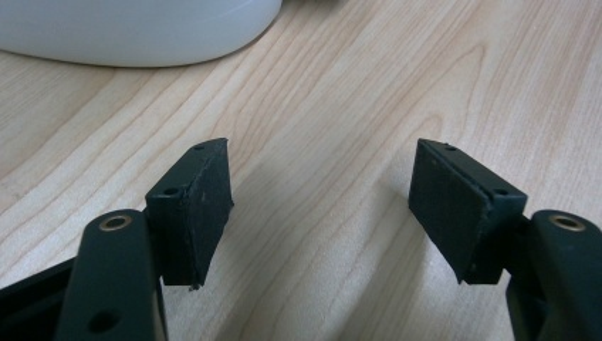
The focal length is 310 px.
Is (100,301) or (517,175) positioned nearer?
(100,301)

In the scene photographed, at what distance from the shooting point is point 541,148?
0.117m

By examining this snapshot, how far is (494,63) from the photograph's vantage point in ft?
0.445

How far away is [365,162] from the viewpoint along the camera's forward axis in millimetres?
114

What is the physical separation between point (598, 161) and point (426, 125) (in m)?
0.064

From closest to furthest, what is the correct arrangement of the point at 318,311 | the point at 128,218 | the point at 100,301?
the point at 100,301 → the point at 128,218 → the point at 318,311

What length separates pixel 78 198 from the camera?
107mm

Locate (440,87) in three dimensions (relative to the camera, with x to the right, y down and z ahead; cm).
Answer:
(5.9, -3.5, 12.9)

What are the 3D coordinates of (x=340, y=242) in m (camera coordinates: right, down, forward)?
(0.013, 0.023, 0.101)

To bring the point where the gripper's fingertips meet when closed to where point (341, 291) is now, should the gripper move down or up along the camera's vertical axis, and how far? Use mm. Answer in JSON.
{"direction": "down", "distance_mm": 35}

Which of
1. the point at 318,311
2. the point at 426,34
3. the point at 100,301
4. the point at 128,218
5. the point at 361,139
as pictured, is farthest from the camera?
the point at 426,34

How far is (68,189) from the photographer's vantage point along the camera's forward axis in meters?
0.108

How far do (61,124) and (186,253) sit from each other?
91 mm

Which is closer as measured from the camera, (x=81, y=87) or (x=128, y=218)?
(x=128, y=218)

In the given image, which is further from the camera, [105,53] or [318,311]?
[105,53]

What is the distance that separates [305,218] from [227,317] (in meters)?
0.039

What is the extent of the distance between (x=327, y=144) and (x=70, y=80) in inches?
4.38

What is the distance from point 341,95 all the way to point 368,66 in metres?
0.021

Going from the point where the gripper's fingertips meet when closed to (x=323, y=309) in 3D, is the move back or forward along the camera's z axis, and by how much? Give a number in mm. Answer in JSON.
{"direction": "back", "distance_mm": 19}

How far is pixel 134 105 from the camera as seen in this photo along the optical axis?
0.405ft

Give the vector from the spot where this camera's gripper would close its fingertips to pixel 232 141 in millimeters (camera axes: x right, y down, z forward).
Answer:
(-36, -13, 6)

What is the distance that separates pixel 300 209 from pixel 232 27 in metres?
0.077

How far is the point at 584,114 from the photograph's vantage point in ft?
0.407

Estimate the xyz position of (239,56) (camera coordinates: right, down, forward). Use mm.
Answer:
(-27, -50, 135)

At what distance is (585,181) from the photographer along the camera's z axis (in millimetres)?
111

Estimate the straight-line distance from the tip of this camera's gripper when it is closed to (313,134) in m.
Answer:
0.018

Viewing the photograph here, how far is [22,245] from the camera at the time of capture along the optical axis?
0.100 metres
